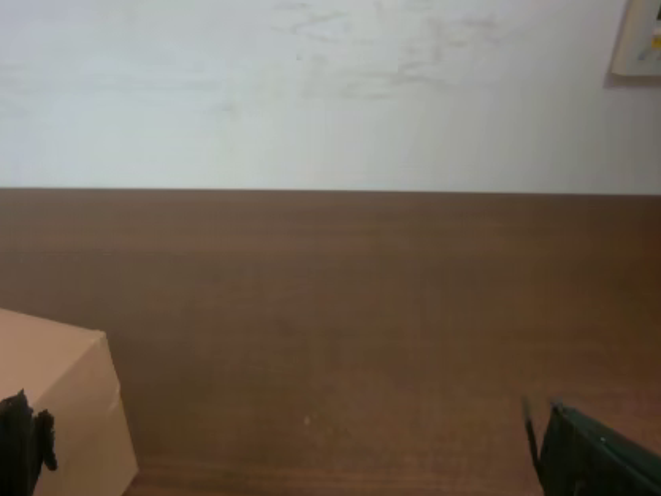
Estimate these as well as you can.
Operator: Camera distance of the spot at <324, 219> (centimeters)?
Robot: 55.7
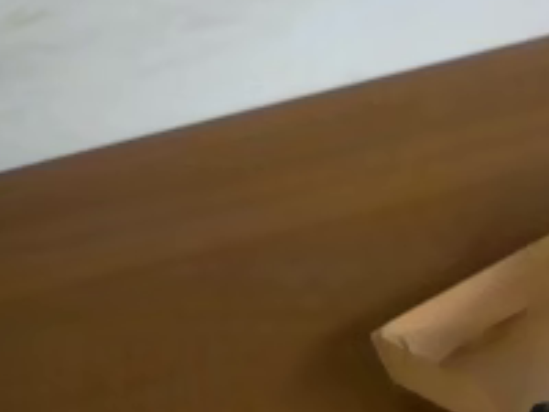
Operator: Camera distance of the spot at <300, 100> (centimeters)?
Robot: 87.9
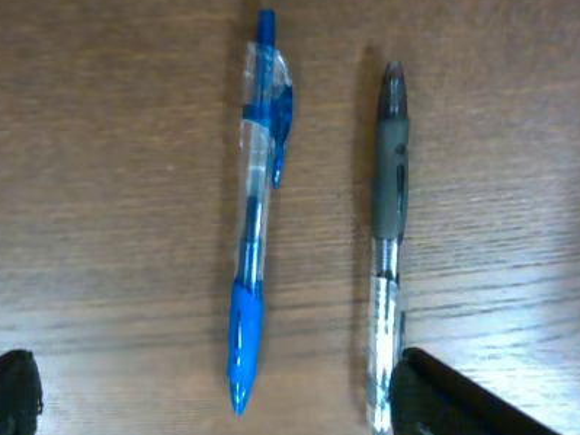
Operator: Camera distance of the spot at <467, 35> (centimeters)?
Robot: 15.8
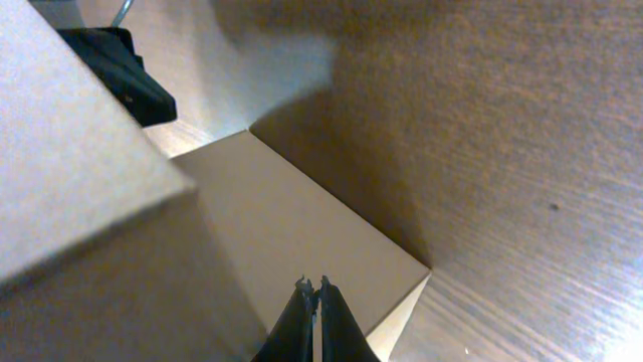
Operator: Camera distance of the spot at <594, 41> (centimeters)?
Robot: 9.8
